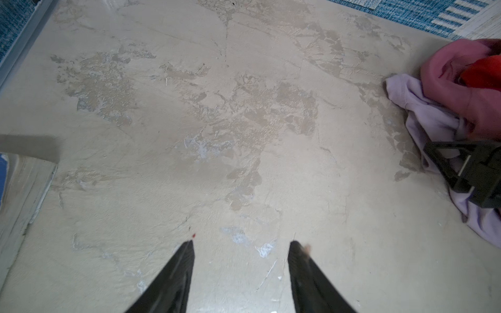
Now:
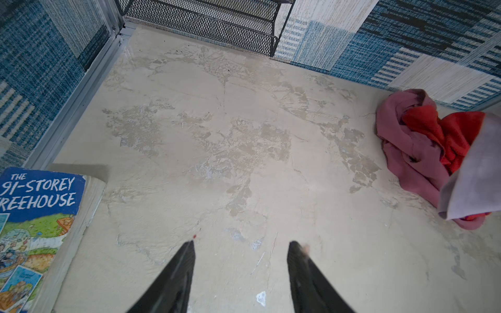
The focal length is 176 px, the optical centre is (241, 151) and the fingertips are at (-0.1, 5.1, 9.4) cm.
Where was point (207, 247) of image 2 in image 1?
[199, 252]
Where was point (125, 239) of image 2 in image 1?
[84, 241]
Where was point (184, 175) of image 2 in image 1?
[168, 153]
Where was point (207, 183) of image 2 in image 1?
[199, 164]
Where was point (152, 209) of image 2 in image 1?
[123, 199]
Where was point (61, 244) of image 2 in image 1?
out of view
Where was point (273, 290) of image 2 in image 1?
[287, 310]
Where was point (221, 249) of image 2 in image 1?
[218, 256]
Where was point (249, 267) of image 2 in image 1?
[255, 280]
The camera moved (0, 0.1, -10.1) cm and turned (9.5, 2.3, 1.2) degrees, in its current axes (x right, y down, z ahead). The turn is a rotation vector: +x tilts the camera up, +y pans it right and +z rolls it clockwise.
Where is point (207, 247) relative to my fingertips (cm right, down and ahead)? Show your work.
Same point in image 1: (199, 252)
Lens distortion: small
With the camera's turn undone = (199, 252) rotated by (-9.5, -2.3, -1.2) degrees = (189, 298)
Disparity in y = 298 - 247 = 51 px
Pixels from centre = 298 - 151 = 147 px
Depth = (focal length * move down - pixels from centre * move ahead) / disparity = (176 * 0.1 - 147 * (-10.1)) / 51 = (17.6 - (-1484.7)) / 51 = 1502.3 / 51 = 29.5 cm
Right of the camera: about -5.7 cm
Down from the camera: about 15.1 cm
Offset = (right, down, depth) - fingertips = (-5.7, 15.1, 29.5) - (-0.1, 5.1, 9.4) = (-5.6, 10.0, 20.1) cm
Between the fingers? no
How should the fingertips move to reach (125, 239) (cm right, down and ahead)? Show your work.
Same point in image 1: (84, 241)
Lens distortion: small
With the camera's turn undone = (84, 241) rotated by (-9.5, -2.3, -1.2) degrees = (54, 291)
Disparity in x = 54 - 125 = -71 px
Pixels from centre = 54 - 241 = -187 px
Depth = (focal length * move right - pixels from centre * move ahead) / disparity = (176 * 0 - (-187) * (-10.1)) / (-71) = (0 - 1888.7) / (-71) = -1888.7 / (-71) = 26.6 cm
Right of the camera: about -17.6 cm
Down from the camera: about 12.5 cm
Offset = (right, down, depth) - fingertips = (-17.6, 12.5, 26.6) - (-0.1, 5.1, 9.4) = (-17.5, 7.4, 17.2) cm
Between the fingers? no
